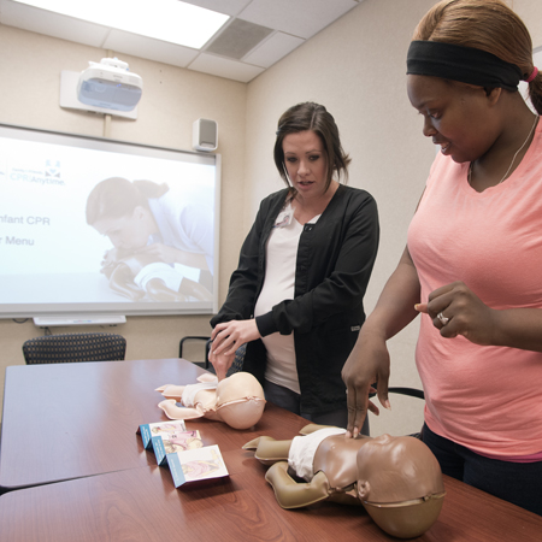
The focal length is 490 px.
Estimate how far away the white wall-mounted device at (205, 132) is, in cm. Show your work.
Opposite edges: (204, 118), (204, 151)
Real size: about 28.1 cm
Size in the image = 151 - 118 = 33 px
Depth = focal length * real size / size in the image = 490 * 28.1 / 33 = 417.2 cm
